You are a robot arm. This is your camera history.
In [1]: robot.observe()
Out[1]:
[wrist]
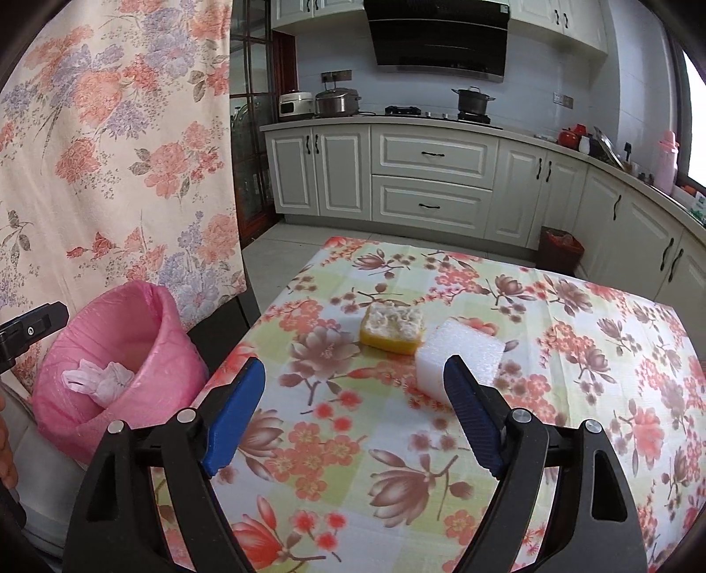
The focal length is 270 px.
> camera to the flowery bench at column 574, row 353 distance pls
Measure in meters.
0.251m
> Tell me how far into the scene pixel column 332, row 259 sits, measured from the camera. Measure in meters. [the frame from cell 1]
0.429m
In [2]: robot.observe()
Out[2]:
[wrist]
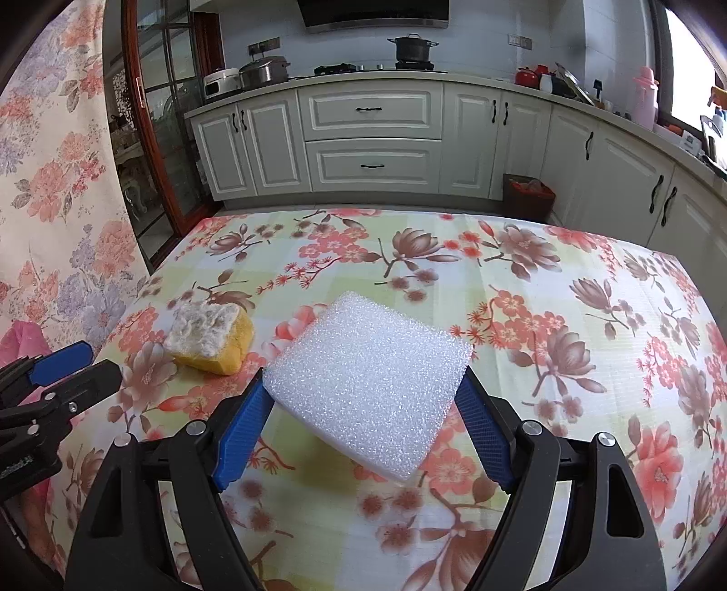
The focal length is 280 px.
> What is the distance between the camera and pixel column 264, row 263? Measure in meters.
0.266m
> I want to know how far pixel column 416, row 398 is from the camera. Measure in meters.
0.094m
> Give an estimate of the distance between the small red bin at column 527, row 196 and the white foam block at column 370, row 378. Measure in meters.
1.357m
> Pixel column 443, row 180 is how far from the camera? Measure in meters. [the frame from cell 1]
1.412m
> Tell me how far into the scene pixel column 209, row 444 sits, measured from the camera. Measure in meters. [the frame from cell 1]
0.062m
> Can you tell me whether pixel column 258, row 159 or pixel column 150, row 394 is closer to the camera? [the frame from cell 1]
pixel column 150, row 394
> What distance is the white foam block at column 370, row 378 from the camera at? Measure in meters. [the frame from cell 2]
0.100m
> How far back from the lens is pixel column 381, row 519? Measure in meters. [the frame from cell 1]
0.150m
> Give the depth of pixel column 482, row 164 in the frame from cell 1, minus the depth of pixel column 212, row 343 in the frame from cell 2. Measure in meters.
1.101m
